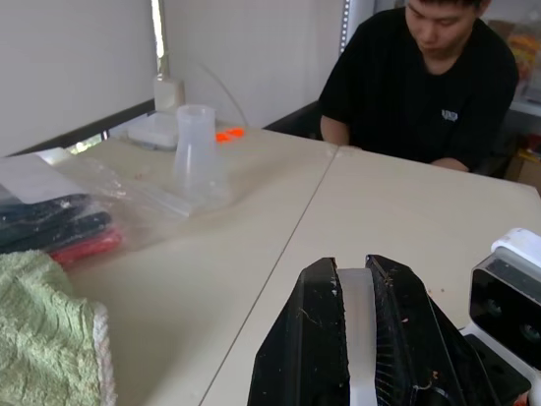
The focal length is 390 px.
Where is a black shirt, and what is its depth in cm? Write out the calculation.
Pixel: (423, 85)
Edge pixels: (335, 67), (509, 103)
Apparent span = √((509 - 335)² + (103 - 67)²) = 178 px
True span ≈ 44.5 cm
Distance = focal length × true span / apparent span = 390 × 44.5 / 178 = 97.5 cm
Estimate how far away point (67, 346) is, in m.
0.28
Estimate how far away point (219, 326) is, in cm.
37.5
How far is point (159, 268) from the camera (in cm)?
42.8
